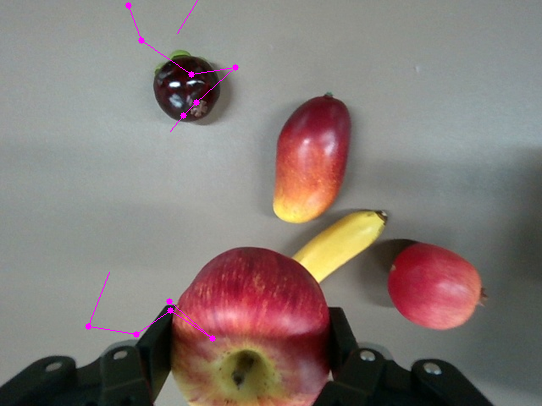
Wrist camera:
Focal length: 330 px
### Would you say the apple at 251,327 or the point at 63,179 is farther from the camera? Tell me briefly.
The point at 63,179, by depth.

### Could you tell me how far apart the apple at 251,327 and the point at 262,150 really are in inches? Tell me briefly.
Roughly 9.7 inches in a straight line.

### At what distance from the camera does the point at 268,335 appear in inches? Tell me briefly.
The camera is 4.8 inches from the point at 268,335.

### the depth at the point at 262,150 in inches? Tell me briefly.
13.6 inches from the camera.

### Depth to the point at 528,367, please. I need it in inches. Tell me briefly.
13.9 inches.

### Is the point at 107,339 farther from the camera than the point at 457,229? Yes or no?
Yes

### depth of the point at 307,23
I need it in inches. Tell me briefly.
It's 12.6 inches away.

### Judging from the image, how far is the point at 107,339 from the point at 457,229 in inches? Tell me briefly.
~16.7 inches

